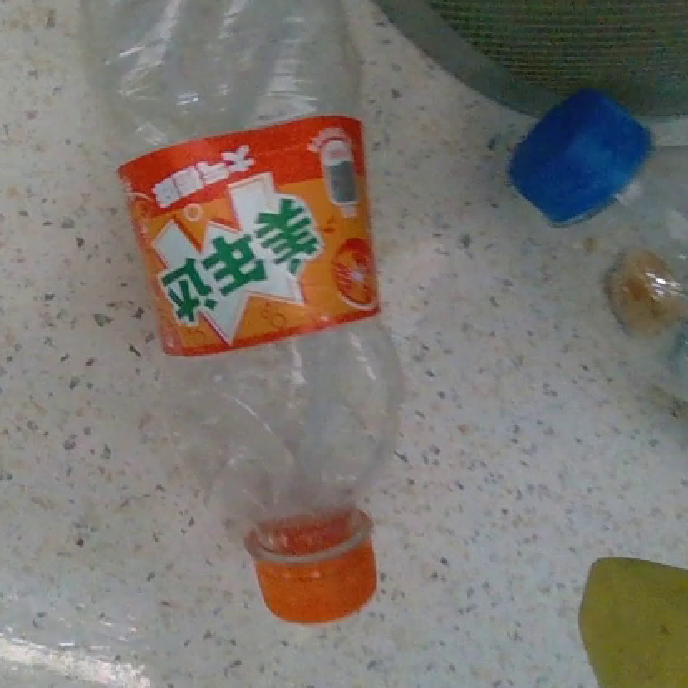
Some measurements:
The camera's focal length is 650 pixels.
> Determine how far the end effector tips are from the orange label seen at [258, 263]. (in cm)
That's about 6.0cm.
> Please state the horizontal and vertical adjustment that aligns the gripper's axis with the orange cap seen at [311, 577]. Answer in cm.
Shift 1.0cm right and 4.2cm down.
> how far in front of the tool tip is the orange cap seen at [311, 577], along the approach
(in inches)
The orange cap seen at [311, 577]: 1.7in.
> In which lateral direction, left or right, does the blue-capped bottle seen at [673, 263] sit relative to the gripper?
Easy: right.
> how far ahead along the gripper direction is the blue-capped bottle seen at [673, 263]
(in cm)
The blue-capped bottle seen at [673, 263]: 10.0cm.
